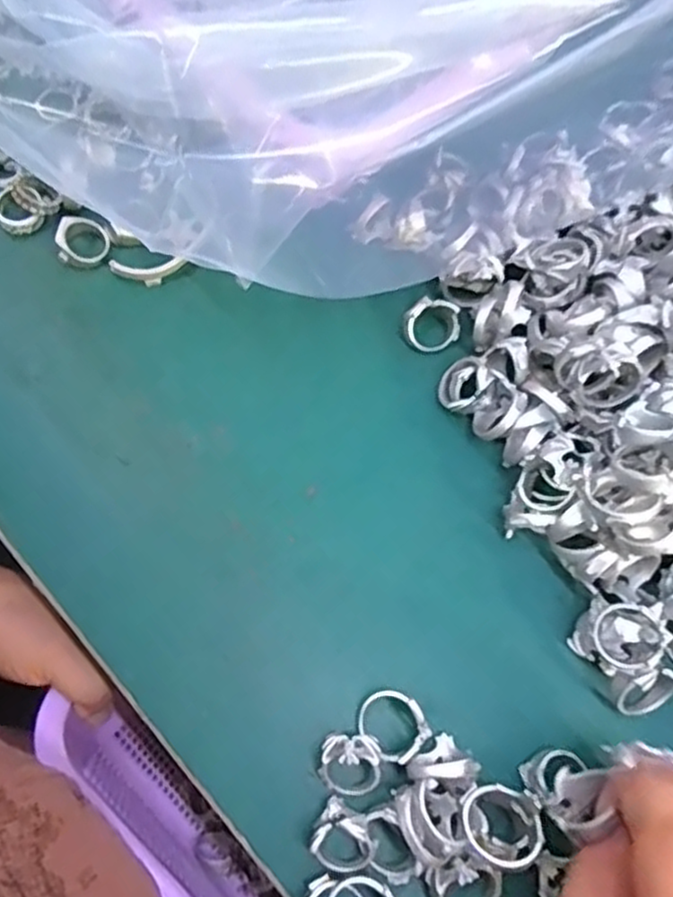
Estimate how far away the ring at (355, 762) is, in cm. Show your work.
Edge pixels: (317, 771), (382, 771)
Actual span ≈ 2.4 cm
Span in the image = 382 − 317 = 65 px
Focal length ≈ 690 px
Distance = focal length × actual span / span in the image = 690 × 2.4 / 65 = 25.5 cm
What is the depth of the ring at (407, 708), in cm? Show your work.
Edge pixels: (393, 689), (393, 763)
Actual span ≈ 2.8 cm
Span in the image = 763 − 689 = 74 px
Distance = focal length × actual span / span in the image = 690 × 2.8 / 74 = 26.1 cm
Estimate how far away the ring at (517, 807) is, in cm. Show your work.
Edge pixels: (502, 785), (502, 871)
Actual span ≈ 3.0 cm
Span in the image = 871 − 785 = 86 px
Distance = focal length × actual span / span in the image = 690 × 3.0 / 86 = 24.1 cm
